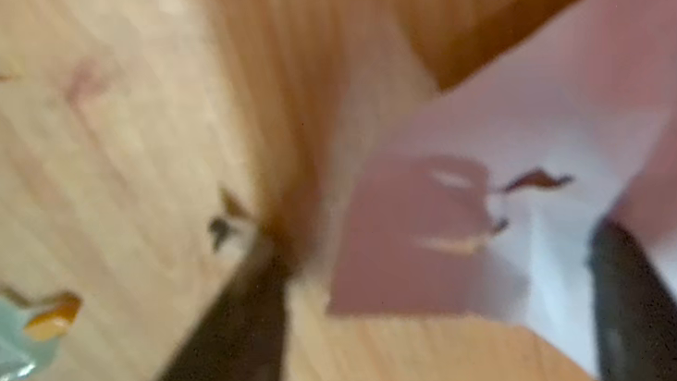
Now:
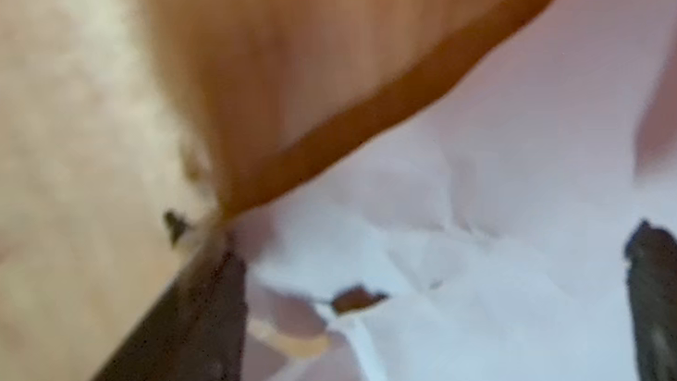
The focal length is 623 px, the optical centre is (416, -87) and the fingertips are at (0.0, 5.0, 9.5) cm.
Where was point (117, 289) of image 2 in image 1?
[236, 139]
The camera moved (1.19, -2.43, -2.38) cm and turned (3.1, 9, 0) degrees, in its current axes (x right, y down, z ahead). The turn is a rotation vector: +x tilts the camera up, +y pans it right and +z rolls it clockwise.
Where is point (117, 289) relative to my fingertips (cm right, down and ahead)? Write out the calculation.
Match in image 1: (236, 139)
Lens distortion: small, but non-square pixels can throw off triangulation
Depth ≈ 9.9 cm
Right of the camera ≈ -4.8 cm
Down from the camera ≈ 5.6 cm
From the fingertips = (right, down, depth) - fingertips = (-4.8, 5.6, 9.9) - (0.0, 5.0, 9.5) = (-4.8, 0.6, 0.4) cm
Between the fingers? maybe
